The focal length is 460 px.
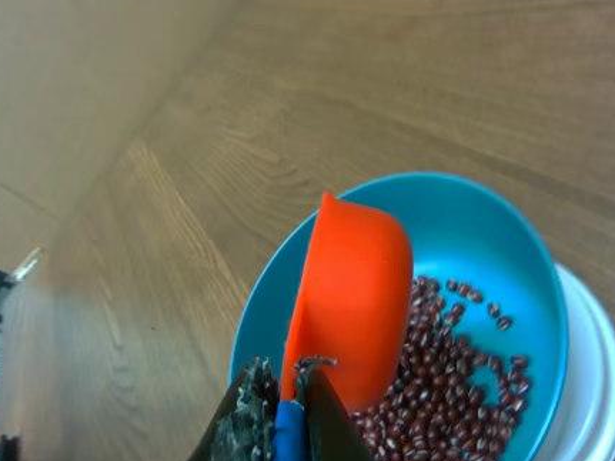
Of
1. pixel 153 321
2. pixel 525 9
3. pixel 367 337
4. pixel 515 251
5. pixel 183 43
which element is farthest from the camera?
pixel 183 43

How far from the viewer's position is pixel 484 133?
0.356 m

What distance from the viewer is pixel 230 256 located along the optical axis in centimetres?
48.7

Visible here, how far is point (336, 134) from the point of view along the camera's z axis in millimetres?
476

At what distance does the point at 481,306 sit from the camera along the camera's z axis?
24.6 cm

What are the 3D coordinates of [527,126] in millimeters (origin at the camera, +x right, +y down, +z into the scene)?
(158, -75, 335)

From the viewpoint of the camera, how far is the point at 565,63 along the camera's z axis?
0.340 m

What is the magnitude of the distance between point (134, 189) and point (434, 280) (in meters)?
0.612

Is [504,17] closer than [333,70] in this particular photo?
Yes

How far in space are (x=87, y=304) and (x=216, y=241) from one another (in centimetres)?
26.3

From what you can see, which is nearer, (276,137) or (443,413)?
(443,413)

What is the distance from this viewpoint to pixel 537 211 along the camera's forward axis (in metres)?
0.298

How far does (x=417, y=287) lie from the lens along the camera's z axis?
272 millimetres

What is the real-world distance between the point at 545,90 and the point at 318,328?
0.312m

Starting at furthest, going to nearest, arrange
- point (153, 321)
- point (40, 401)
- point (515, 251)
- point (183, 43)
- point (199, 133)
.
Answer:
point (183, 43), point (199, 133), point (40, 401), point (153, 321), point (515, 251)

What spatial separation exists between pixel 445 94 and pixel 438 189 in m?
0.208

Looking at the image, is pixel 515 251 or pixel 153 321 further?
pixel 153 321

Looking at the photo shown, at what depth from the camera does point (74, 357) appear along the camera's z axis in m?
0.596

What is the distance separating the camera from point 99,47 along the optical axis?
0.804 metres

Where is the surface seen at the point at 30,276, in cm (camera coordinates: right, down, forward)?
(-52.9, 8.7, 86.8)

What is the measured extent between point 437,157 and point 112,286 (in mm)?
472

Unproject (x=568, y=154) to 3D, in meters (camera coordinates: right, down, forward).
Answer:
(0.170, -0.050, 0.304)

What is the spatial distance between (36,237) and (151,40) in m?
0.449
